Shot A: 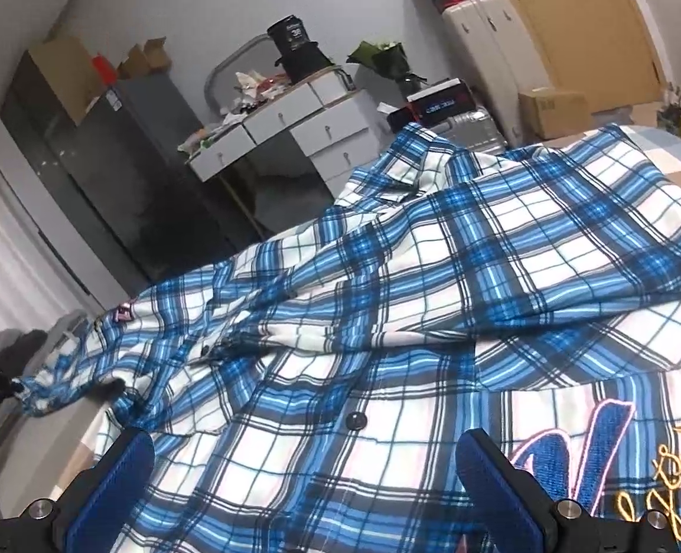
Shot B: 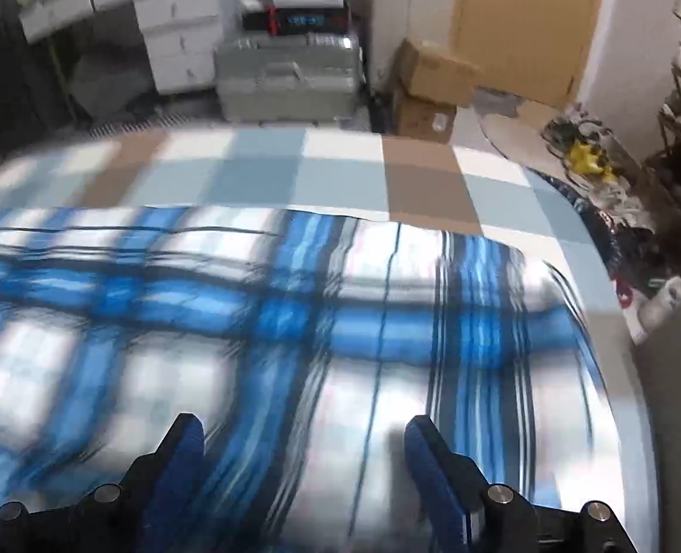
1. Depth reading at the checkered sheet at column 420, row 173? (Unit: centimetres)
~27.0 cm.
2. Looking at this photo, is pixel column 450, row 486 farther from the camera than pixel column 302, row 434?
No.
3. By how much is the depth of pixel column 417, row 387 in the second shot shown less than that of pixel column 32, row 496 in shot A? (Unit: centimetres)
8.5 cm.
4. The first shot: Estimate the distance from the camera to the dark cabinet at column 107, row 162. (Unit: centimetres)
~184.6 cm.
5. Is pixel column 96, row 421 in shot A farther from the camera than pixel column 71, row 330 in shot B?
Yes.
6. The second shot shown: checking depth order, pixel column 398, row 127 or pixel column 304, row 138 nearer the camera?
Pixel column 304, row 138.
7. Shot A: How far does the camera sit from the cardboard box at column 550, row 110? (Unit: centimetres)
~95.6 cm.
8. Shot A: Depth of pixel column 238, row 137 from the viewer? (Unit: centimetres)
~164.9 cm.
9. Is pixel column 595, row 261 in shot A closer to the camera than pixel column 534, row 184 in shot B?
Yes.
